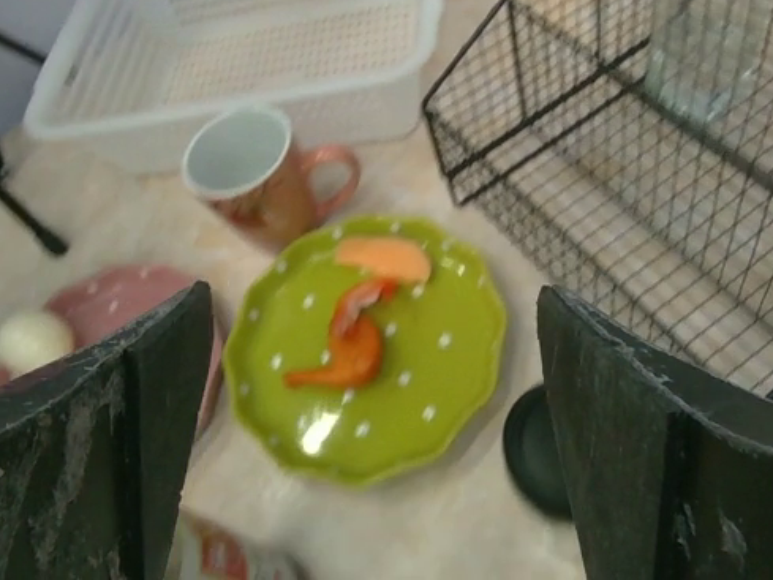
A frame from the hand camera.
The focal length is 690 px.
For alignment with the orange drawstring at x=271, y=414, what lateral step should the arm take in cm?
I can't spot any orange drawstring.
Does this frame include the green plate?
Yes.
